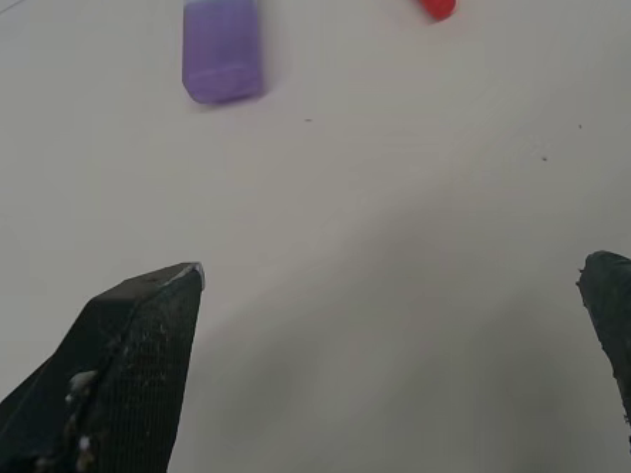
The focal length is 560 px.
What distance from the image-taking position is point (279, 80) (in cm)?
20.1

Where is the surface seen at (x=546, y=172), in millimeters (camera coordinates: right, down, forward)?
(67, -19, 159)

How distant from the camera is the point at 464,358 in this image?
0.445 ft

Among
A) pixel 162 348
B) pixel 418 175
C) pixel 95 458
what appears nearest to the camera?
pixel 95 458

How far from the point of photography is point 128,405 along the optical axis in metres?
0.070

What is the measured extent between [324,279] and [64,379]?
0.101 meters

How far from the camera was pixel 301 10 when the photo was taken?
8.31 inches

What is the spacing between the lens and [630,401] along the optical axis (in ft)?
0.275

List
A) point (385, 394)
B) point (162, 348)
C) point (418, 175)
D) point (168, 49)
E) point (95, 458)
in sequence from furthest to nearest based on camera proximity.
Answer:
point (168, 49)
point (418, 175)
point (385, 394)
point (162, 348)
point (95, 458)

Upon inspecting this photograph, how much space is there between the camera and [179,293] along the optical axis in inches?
3.66

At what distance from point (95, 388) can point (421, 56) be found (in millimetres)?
161

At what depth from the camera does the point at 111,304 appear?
0.255 feet

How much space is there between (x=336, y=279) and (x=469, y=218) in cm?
4.2

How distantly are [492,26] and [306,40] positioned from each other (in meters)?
0.066

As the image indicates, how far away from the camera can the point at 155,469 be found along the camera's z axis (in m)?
0.079

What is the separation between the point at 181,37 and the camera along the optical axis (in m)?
0.221

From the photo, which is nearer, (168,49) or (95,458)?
(95,458)

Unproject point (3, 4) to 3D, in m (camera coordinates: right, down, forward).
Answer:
(-0.142, -0.106, 0.260)

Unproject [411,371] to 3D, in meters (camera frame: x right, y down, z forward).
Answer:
(0.024, 0.034, 0.139)

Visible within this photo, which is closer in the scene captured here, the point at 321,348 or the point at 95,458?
the point at 95,458

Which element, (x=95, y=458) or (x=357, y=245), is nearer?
(x=95, y=458)

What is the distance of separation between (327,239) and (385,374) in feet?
0.151

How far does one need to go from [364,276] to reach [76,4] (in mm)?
185
